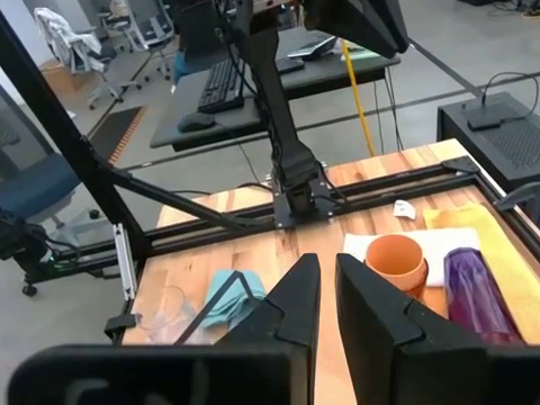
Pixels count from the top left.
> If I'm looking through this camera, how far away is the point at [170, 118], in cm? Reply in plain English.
The distance from the camera to the point at [170, 118] is 124.8 cm.
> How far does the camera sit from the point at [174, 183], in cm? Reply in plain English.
From the viewpoint of this photo, the point at [174, 183] is 270.2 cm away.
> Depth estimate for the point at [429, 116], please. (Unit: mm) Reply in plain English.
The estimated depth of the point at [429, 116] from the camera is 2640 mm.
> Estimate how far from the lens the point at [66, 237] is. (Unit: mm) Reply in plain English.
The point at [66, 237] appears at a camera distance of 2247 mm.
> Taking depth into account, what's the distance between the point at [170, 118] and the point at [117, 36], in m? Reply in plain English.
The estimated distance from the point at [117, 36] to the point at [170, 118] is 4.957 m.
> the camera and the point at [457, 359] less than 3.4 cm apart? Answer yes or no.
no
